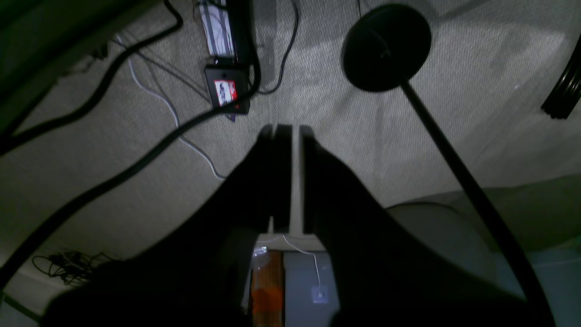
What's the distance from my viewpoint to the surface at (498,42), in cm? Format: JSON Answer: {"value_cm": 55.8}
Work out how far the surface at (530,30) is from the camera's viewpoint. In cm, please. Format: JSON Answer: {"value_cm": 54.1}
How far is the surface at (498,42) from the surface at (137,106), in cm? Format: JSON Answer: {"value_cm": 89.8}
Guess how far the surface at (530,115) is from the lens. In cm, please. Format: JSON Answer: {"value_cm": 69.5}
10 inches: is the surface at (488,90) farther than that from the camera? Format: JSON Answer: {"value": true}
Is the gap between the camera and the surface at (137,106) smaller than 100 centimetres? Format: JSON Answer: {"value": true}
